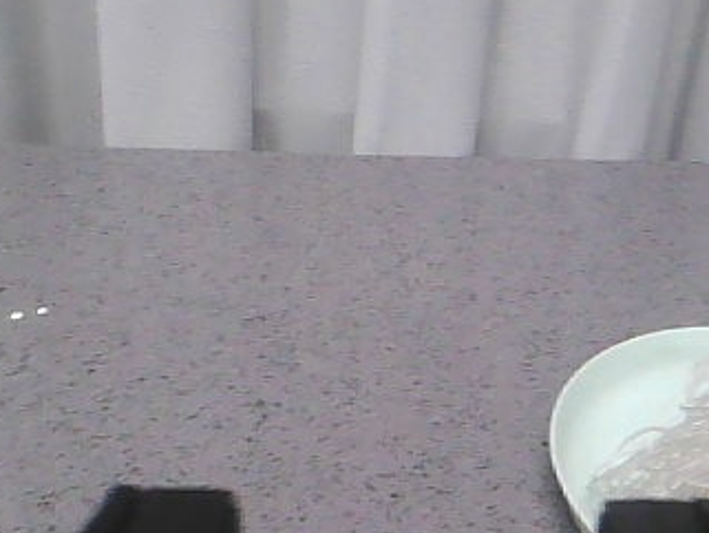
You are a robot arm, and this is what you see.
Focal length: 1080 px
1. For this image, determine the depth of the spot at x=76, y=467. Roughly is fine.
I'd estimate 44 centimeters.
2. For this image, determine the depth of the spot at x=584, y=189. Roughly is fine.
I'd estimate 67 centimeters.
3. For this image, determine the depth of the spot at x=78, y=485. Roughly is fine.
I'd estimate 43 centimeters.
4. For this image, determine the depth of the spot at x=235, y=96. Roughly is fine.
I'd estimate 69 centimeters.
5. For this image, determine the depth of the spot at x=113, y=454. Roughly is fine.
I'd estimate 45 centimeters.
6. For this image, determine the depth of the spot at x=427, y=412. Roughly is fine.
I'd estimate 48 centimeters.
